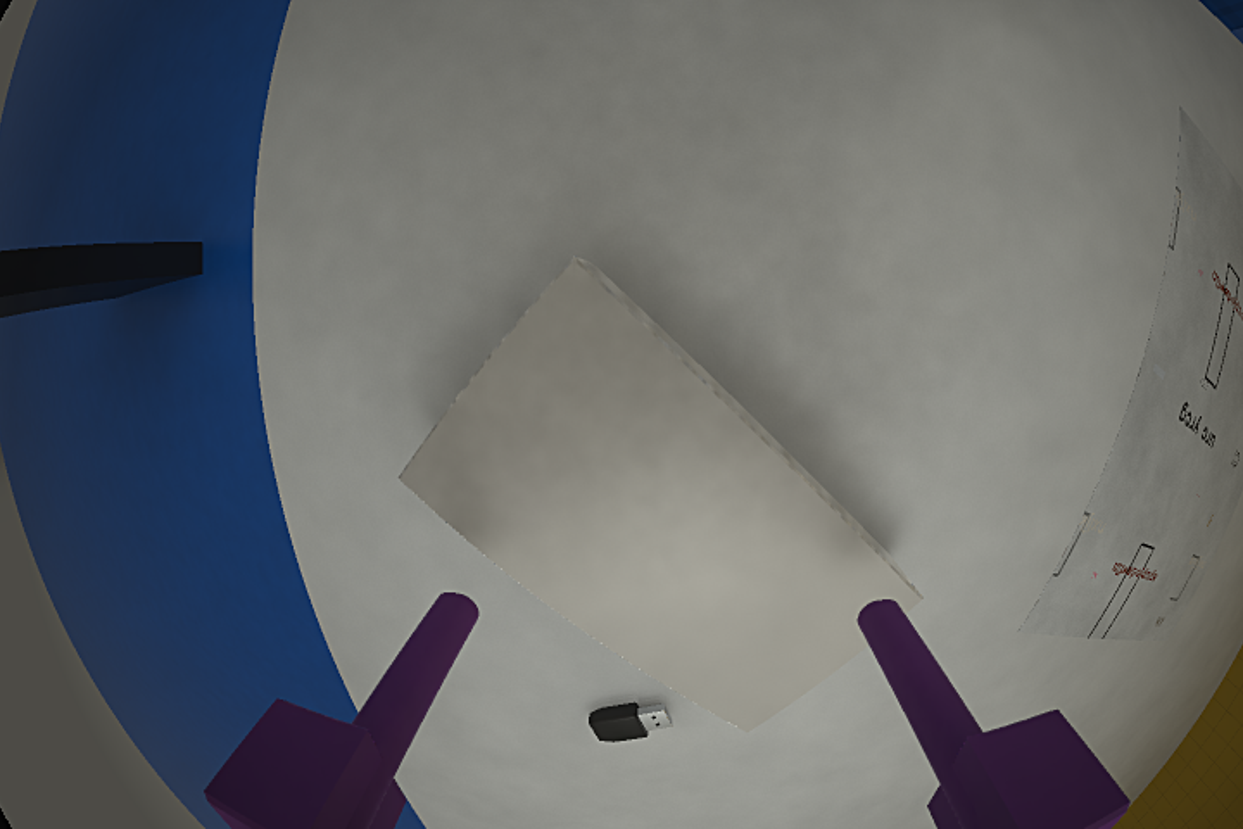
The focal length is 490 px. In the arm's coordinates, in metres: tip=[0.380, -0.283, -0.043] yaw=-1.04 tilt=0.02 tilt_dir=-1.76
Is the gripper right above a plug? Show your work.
Plug: at (627, 721)
Spot straight below the gripper: (667, 574)
Error right in the image ~ -0.015 m
Error up in the image ~ -0.093 m
Image right, in the arm's axes = (cos(yaw), sin(yaw)) = (cos(-1.04), sin(-1.04)) = (0.506, -0.862)
Image up, in the arm's axes = (-sin(yaw), cos(yaw)) = (0.862, 0.506)
Move = error right * image right + error up * image up = -0.015 * (0.506, -0.862) + (-0.093) * (0.862, 0.506) = (-0.088, -0.034) m
New position = tip + move = (0.380, -0.283) + (-0.088, -0.034) = (0.292, -0.317) m
Distance to move = sqrt((-0.088)**2 + (-0.034)**2) = 0.094 m
Lined up (within 0.02 m)? 0.094 >= 0.02, so no
